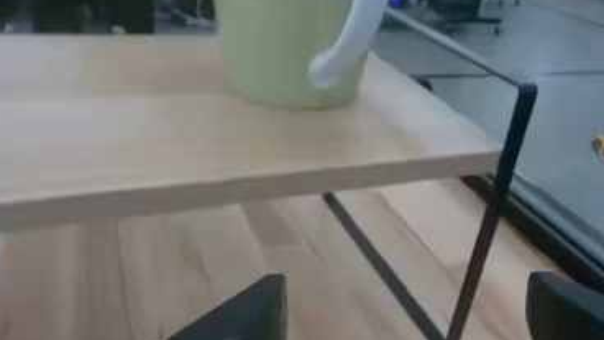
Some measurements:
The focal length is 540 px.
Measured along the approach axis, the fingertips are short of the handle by 153 mm.
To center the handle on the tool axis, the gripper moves 19 mm to the left and 32 mm up.
